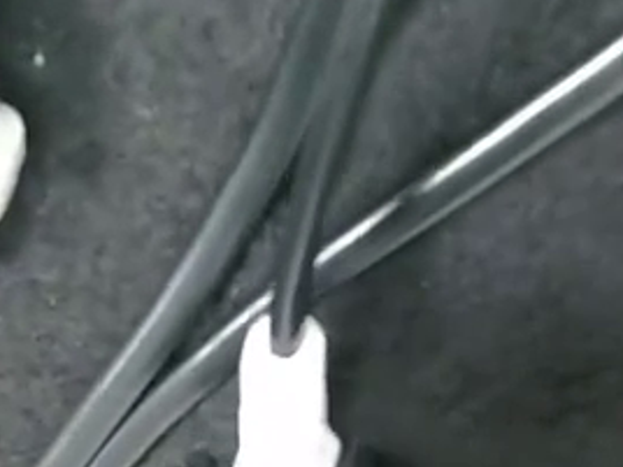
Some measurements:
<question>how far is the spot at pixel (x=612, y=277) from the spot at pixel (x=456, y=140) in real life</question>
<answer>roughly 2.1 centimeters</answer>
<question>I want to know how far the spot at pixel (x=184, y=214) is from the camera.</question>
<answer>The depth is 10.7 centimeters.</answer>
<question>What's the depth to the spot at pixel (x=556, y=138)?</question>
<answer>Approximately 9.8 centimeters.</answer>
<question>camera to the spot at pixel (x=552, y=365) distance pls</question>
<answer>It's roughly 11.0 centimeters from the lens.</answer>
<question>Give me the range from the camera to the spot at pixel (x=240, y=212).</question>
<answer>10.4 centimeters.</answer>
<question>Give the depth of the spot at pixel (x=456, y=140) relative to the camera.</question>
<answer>About 10.0 centimeters from the camera.</answer>
